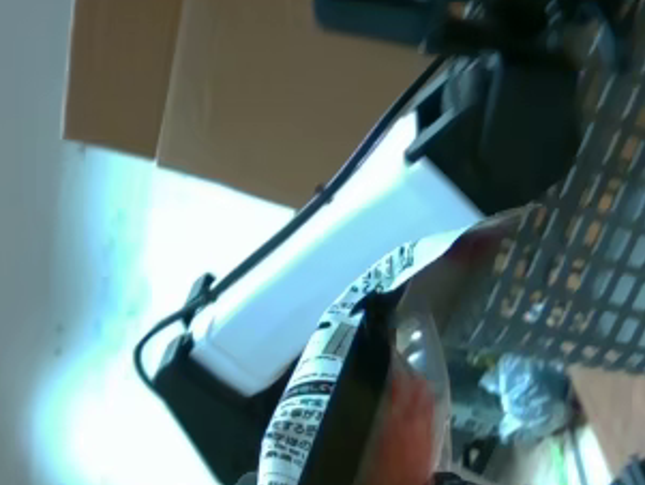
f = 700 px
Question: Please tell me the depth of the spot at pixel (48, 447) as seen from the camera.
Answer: Along the camera's viewing axis, the spot at pixel (48, 447) is 3.319 meters out.

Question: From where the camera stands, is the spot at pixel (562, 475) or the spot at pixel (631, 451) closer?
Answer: Between the spot at pixel (562, 475) and the spot at pixel (631, 451), the one that comes first in depth is the spot at pixel (631, 451).

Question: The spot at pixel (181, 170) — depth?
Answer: Seen from the camera, the spot at pixel (181, 170) lies at a depth of 1.047 meters.

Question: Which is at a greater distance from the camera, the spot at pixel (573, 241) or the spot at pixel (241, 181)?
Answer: Of the spot at pixel (573, 241) and the spot at pixel (241, 181), the one sitting further away is the spot at pixel (241, 181).

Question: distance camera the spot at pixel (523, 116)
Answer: The estimated depth of the spot at pixel (523, 116) from the camera is 0.295 meters.

